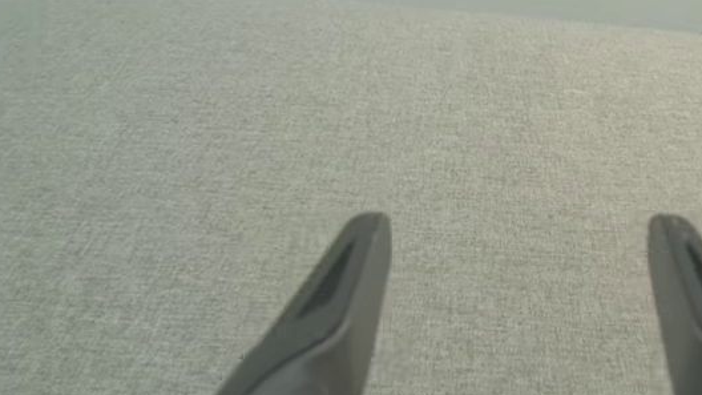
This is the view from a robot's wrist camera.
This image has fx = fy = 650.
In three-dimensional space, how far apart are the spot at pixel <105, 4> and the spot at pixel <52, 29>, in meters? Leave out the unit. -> 0.035
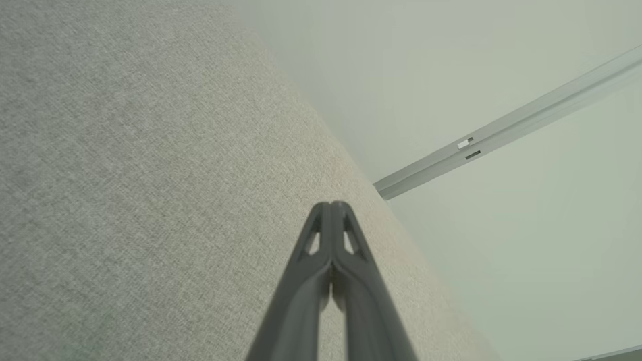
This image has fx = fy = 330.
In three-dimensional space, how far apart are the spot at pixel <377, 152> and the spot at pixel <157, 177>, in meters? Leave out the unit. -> 0.559
